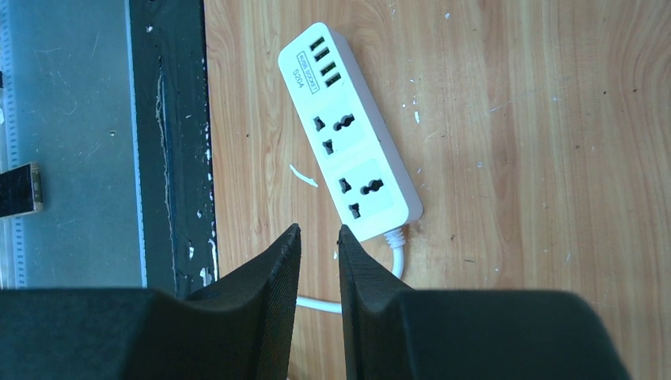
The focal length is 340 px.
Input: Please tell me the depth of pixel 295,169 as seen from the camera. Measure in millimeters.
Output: 297mm.
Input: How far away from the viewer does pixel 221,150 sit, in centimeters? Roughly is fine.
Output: 34cm.
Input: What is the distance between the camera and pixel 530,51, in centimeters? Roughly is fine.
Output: 21cm.
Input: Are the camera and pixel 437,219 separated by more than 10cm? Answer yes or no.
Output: Yes.
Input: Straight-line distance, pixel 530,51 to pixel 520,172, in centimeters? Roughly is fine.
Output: 7cm.
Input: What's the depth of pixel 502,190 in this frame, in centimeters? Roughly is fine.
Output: 22cm.
